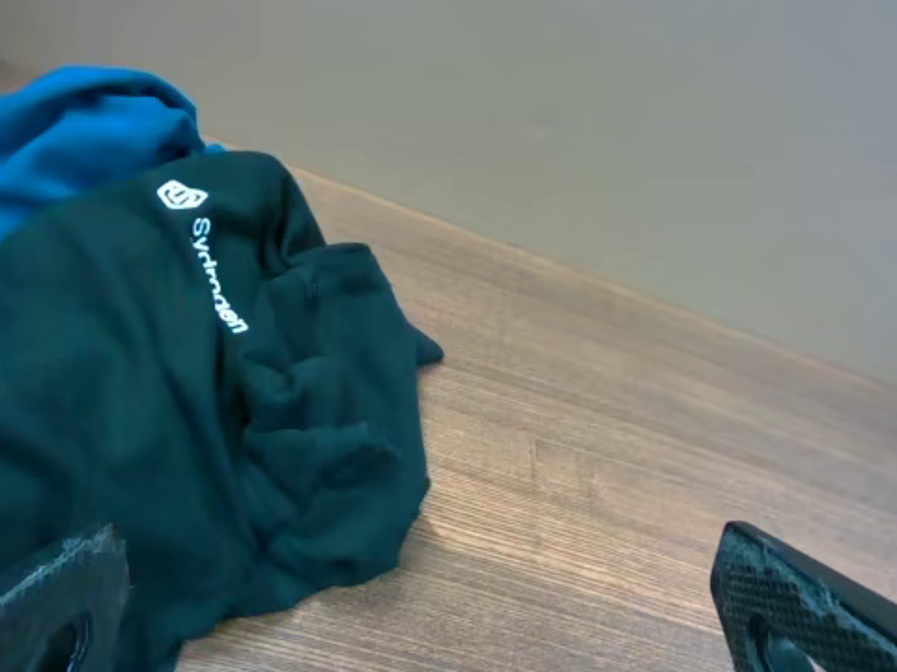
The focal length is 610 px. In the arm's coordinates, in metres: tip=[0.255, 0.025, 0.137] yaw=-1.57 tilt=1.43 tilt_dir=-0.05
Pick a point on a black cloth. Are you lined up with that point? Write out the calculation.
Black cloth: at (144, 379)
Where the gripper would land if lowered vertically: below the image
Error right in the image: about -0.079 m
Error up in the image: about 0.119 m
Image right, in the arm's axes = (cos(yaw), sin(yaw)) = (cos(-1.57), sin(-1.57)) = (0.001, -1.000)
Image up, in the arm's axes = (-sin(yaw), cos(yaw)) = (1.000, 0.001)
Move = error right * image right + error up * image up = -0.079 * (0.001, -1.000) + 0.119 * (1.000, 0.001) = (0.119, 0.079) m
New position = tip + move = (0.255, 0.025) + (0.119, 0.079) = (0.374, 0.104) m
Length of the move = sqrt(0.119^2 + 0.079^2) = 0.143 m
Lined up (within 0.02 m)? 0.143 >= 0.02, so no
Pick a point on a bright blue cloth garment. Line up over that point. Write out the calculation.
Bright blue cloth garment: at (98, 122)
Where the gripper would land if lowered vertically: below the image
Error right in the image: about -0.161 m
Error up in the image: about 0.266 m
Image right, in the arm's axes = (cos(yaw), sin(yaw)) = (cos(-1.57), sin(-1.57)) = (0.001, -1.000)
Image up, in the arm's axes = (-sin(yaw), cos(yaw)) = (1.000, 0.001)
Move = error right * image right + error up * image up = -0.161 * (0.001, -1.000) + 0.266 * (1.000, 0.001) = (0.266, 0.161) m
New position = tip + move = (0.255, 0.025) + (0.266, 0.161) = (0.521, 0.186) m
Length of the move = sqrt(0.266^2 + 0.161^2) = 0.311 m
Lined up before moving (within 0.02 m)? 0.311 >= 0.02, so no
